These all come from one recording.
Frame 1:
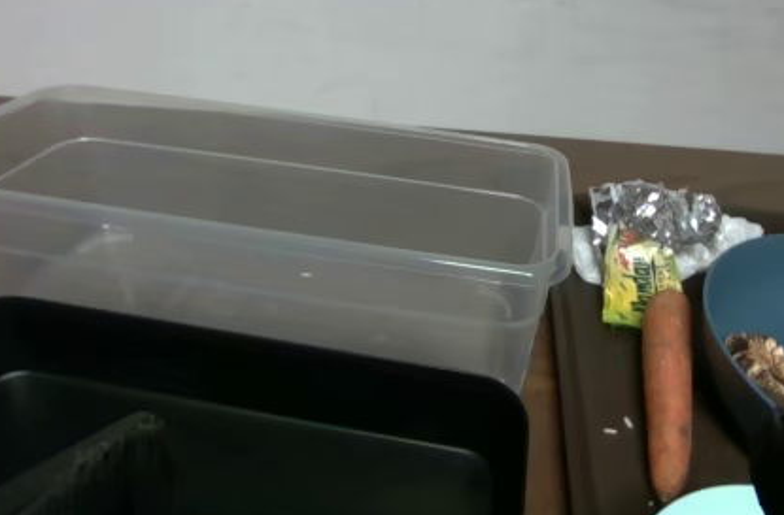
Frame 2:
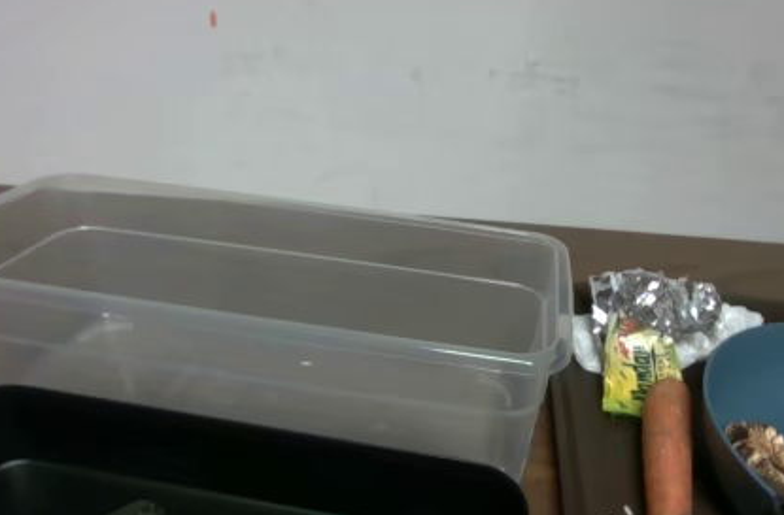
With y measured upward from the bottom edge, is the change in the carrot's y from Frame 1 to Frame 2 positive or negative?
Negative.
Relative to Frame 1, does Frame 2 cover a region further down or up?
Up.
